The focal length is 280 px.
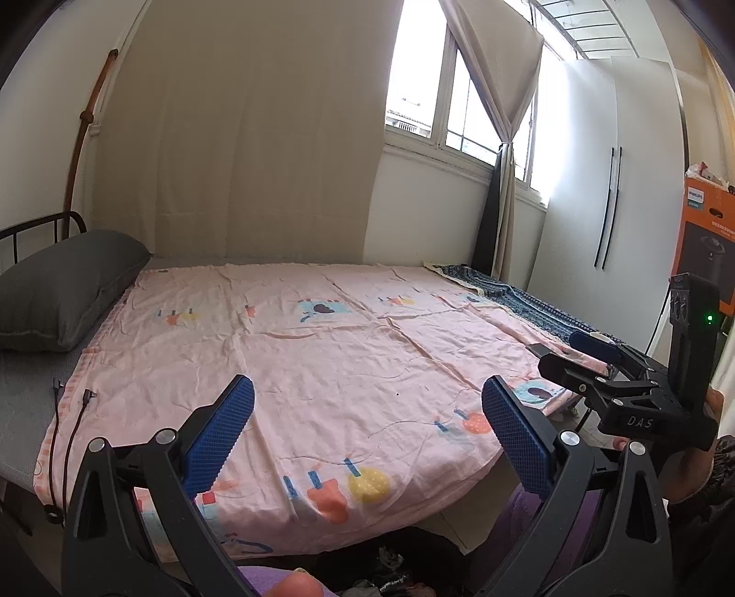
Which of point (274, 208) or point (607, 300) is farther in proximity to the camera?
point (607, 300)

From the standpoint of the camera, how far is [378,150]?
106.2cm

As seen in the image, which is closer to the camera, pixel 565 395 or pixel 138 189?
pixel 565 395

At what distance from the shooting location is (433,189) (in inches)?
49.59

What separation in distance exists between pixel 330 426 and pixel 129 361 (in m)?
0.350

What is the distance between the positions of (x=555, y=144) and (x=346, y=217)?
1.663m

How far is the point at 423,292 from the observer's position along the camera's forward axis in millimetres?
959

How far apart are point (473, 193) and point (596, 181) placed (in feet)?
2.972

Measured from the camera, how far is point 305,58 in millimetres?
772

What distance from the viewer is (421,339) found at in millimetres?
604

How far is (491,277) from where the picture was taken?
1315 mm

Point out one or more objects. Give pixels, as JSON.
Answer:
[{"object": "white wardrobe", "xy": [611, 184]}]

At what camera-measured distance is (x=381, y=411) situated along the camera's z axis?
37.1 cm

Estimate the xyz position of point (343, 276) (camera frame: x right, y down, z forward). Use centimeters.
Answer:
(-7.9, -7.7, 98.1)

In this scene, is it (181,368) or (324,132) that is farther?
(324,132)

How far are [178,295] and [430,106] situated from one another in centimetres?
130.8

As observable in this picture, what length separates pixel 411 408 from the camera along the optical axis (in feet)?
1.260

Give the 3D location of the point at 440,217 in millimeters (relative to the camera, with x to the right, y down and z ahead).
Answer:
(369, -402, 1335)
